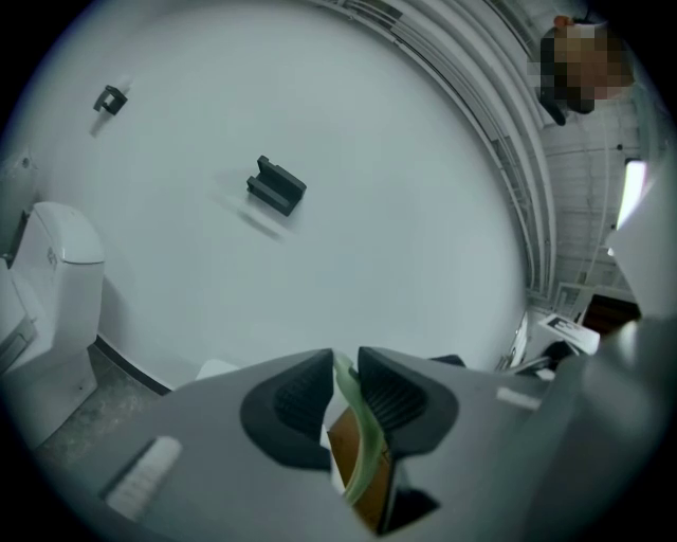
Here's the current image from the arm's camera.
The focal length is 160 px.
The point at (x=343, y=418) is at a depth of 0.693 m.
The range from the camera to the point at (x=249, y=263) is 0.503 m.
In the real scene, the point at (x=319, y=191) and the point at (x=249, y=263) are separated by 0.361 m, point to point.
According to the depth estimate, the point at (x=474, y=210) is 0.877 m from the camera.
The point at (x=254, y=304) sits 0.526 m from the camera.
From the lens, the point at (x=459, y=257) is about 0.865 m away.
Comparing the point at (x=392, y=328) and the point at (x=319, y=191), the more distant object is the point at (x=392, y=328).
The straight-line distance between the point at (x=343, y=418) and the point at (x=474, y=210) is 1.553 m.
